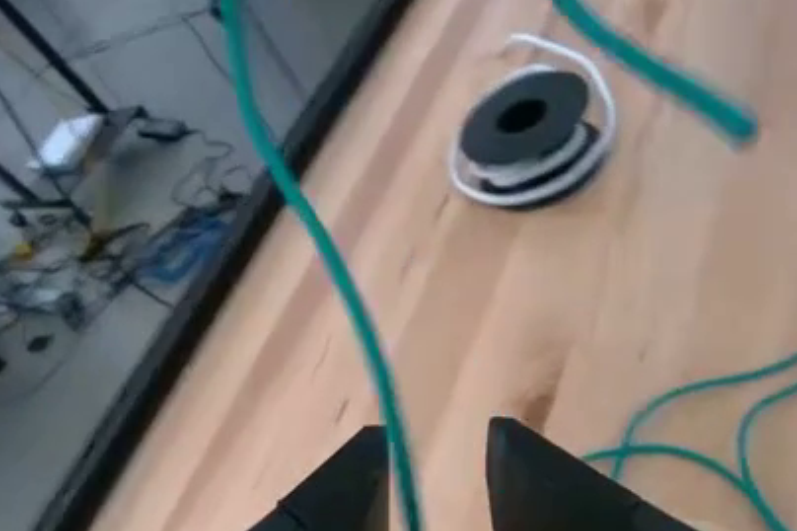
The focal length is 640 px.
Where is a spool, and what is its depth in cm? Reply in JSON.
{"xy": [529, 149], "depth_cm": 30.3}
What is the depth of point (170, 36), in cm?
337.8
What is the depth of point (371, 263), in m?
0.36
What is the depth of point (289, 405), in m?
0.33
